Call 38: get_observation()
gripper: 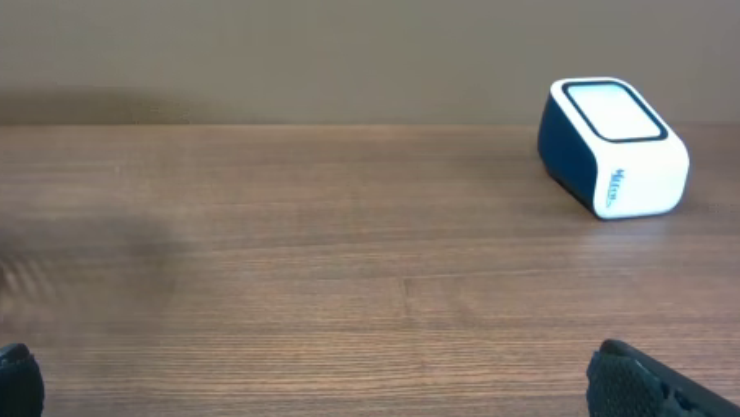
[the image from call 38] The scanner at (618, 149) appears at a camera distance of 45.8 cm.
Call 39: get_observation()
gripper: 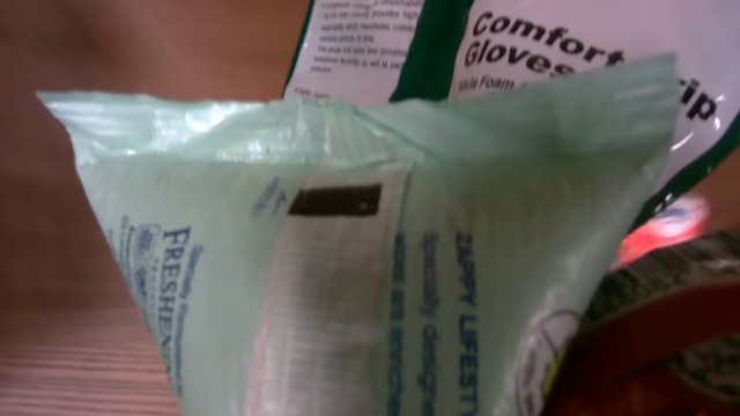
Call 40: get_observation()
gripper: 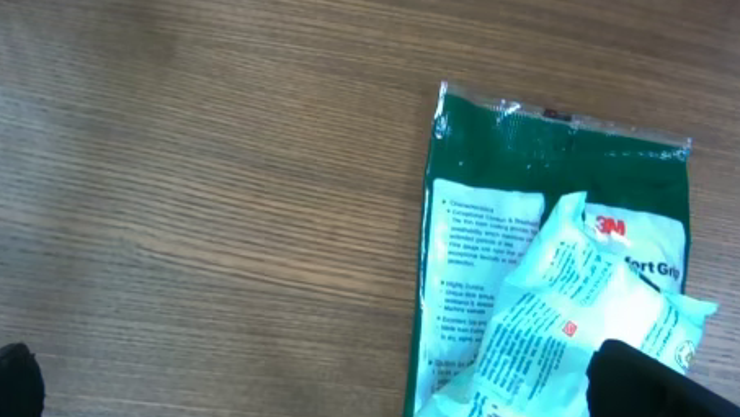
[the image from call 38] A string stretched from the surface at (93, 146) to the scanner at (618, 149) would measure 50.7 cm.
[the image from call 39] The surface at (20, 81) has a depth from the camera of 25.9 cm.
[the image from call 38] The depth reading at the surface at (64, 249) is 38.7 cm.
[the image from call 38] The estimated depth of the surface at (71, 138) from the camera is 55.2 cm.
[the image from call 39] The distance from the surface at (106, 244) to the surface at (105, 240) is 0.3 cm.
